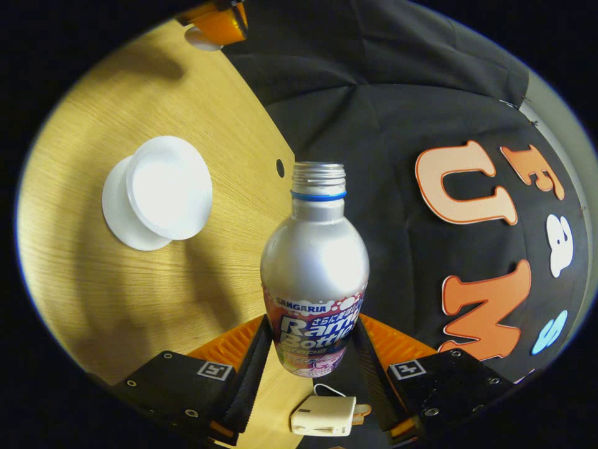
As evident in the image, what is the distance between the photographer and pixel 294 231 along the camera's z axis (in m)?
0.10

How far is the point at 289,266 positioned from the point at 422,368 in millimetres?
84

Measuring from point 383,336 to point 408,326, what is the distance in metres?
0.48

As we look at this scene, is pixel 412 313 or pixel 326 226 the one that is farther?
pixel 412 313

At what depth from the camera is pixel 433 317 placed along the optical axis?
409mm

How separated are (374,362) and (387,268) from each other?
1.544ft

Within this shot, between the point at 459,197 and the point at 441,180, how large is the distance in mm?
70

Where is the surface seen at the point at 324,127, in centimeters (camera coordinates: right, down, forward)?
(7.2, -32.9, 54.8)

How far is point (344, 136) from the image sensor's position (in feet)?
1.72

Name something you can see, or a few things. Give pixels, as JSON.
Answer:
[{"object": "water bottle", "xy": [314, 274]}]

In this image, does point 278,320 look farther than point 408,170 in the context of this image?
No

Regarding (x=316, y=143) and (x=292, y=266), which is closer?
(x=292, y=266)

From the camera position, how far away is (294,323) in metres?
0.10

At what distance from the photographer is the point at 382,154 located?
1.612 ft

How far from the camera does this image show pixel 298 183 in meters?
0.09

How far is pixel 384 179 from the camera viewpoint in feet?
1.63

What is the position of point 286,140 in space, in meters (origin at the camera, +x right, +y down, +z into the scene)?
(-0.038, -0.302, 0.596)

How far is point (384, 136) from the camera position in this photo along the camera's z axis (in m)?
0.48
